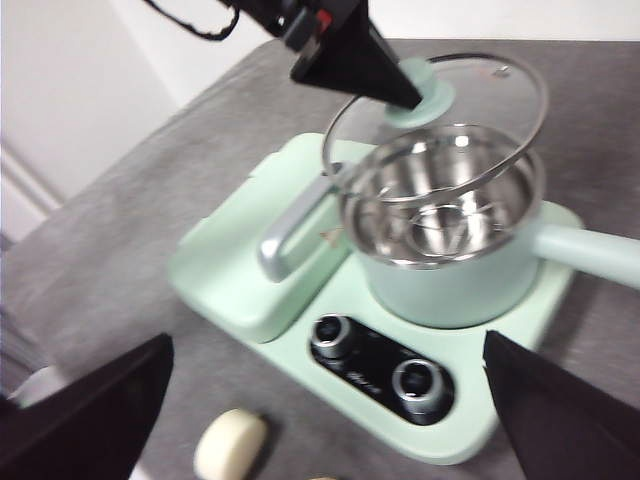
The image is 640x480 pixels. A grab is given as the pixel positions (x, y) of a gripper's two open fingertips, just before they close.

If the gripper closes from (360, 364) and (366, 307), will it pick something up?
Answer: No

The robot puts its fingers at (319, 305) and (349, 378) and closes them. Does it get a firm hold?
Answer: Yes

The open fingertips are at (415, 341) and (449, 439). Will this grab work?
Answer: No

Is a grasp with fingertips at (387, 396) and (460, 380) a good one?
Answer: Yes

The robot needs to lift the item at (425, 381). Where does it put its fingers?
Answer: [[380, 370], [466, 409]]

